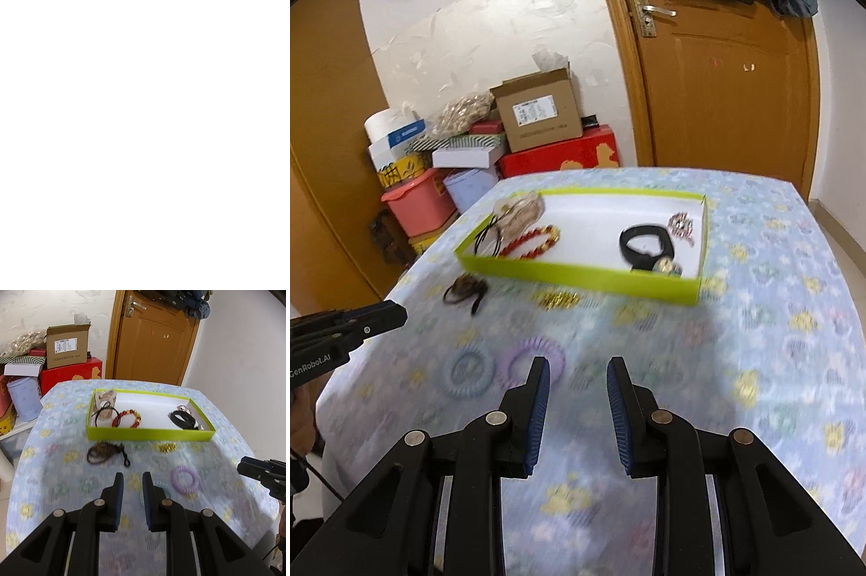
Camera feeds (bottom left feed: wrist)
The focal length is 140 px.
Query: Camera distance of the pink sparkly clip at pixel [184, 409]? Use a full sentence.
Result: The pink sparkly clip at pixel [184, 409] sits 37.3 centimeters from the camera.
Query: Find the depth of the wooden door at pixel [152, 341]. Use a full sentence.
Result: The depth of the wooden door at pixel [152, 341] is 92.8 centimeters.
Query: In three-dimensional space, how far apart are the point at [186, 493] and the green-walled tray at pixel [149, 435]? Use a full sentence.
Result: The vector from the point at [186, 493] to the green-walled tray at pixel [149, 435] has a length of 12.2 centimeters.
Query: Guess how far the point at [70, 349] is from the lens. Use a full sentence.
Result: From the viewpoint of this photo, the point at [70, 349] is 56.8 centimeters away.
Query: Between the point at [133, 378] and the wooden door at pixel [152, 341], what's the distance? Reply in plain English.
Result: Straight-line distance, the point at [133, 378] to the wooden door at pixel [152, 341]: 37.4 centimeters.
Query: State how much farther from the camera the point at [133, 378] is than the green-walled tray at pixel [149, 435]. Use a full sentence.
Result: Taking the green-walled tray at pixel [149, 435] as the reference, the point at [133, 378] is farther away by 85.3 centimeters.
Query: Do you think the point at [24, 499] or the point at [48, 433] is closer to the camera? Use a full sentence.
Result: For the point at [24, 499] versus the point at [48, 433], closer to the camera is the point at [24, 499].
